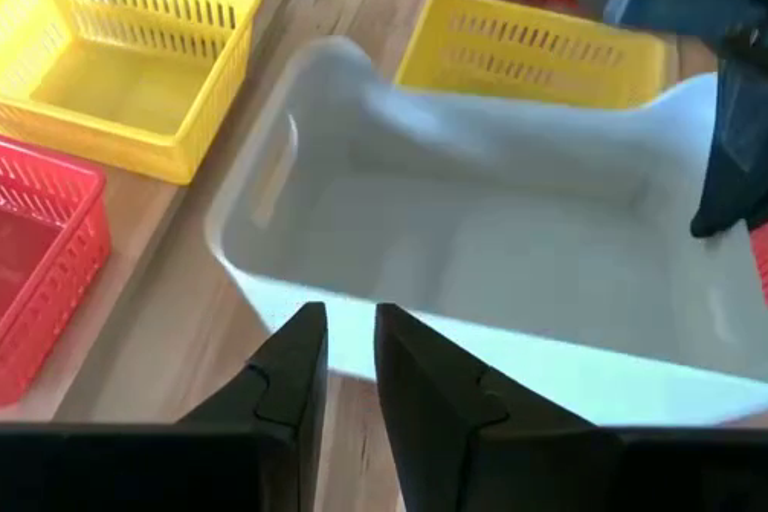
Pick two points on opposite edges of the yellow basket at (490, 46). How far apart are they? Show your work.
Real span ≈ 15.4 cm
Edge pixels: (412, 36), (663, 71)
Span in pixels = sqrt((663 - 412)^2 + (71 - 36)^2) = 253 px
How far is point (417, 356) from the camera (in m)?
0.08
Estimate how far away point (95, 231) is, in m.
0.26
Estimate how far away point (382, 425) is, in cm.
25.9
